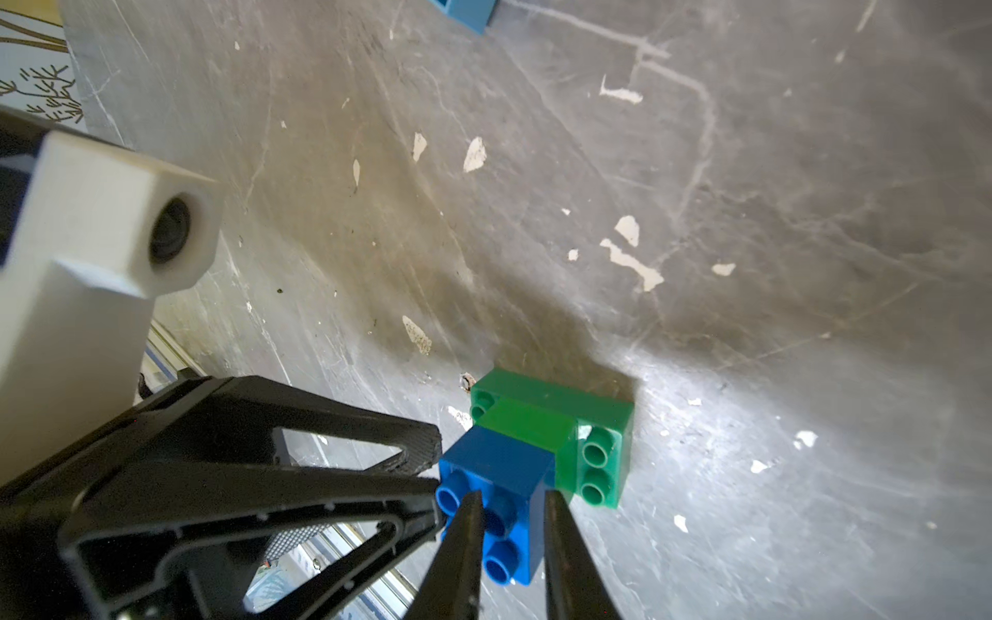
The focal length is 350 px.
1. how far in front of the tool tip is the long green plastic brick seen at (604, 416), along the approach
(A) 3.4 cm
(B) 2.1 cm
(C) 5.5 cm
(A)
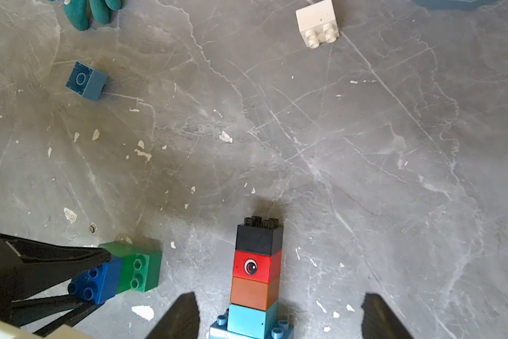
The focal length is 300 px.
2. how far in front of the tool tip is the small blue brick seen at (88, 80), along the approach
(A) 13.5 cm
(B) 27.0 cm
(B)
